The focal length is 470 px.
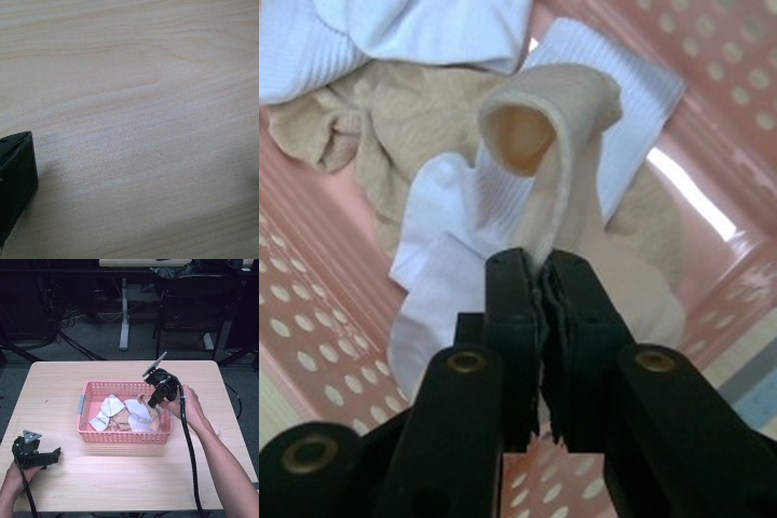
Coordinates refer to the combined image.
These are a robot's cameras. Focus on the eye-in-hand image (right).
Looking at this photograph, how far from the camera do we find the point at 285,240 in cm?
21.4

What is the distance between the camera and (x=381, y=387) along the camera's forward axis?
0.19 m

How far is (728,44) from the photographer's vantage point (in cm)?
19.0

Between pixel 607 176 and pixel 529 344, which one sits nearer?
pixel 529 344

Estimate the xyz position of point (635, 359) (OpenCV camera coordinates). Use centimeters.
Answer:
(1.8, 1.5, 7.3)

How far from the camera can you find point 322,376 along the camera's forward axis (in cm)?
15.8

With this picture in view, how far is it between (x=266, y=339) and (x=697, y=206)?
0.618 ft

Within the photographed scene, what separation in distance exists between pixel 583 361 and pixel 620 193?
14.7 centimetres

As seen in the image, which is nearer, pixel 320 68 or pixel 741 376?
pixel 741 376

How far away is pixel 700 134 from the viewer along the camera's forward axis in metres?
0.22

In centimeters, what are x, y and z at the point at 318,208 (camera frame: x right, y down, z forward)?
(-10.0, -2.5, 22.8)

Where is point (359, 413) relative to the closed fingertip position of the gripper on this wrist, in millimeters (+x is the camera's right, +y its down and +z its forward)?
(-58, 48, 48)

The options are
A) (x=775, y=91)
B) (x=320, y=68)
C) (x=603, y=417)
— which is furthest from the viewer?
(x=320, y=68)

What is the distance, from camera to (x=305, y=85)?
0.21 meters

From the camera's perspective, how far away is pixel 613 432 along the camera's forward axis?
7.5cm

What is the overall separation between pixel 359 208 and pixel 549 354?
16.9 centimetres

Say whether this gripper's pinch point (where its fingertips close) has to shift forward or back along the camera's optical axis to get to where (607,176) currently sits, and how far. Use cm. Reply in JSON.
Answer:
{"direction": "forward", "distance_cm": 10.0}

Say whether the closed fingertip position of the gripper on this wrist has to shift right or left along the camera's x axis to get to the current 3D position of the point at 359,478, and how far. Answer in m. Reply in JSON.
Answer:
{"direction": "left", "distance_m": 0.021}

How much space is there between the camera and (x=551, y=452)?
0.20 meters

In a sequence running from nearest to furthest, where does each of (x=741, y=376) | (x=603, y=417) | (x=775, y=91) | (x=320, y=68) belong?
(x=603, y=417) < (x=741, y=376) < (x=775, y=91) < (x=320, y=68)

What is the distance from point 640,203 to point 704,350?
72mm

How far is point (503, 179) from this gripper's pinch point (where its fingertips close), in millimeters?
87

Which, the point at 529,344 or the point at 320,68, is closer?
the point at 529,344

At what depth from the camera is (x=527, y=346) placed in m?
0.08

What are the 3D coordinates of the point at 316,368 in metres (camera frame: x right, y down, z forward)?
(-0.070, 0.038, 0.160)

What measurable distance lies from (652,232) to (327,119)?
0.521 feet

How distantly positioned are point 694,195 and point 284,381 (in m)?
0.19
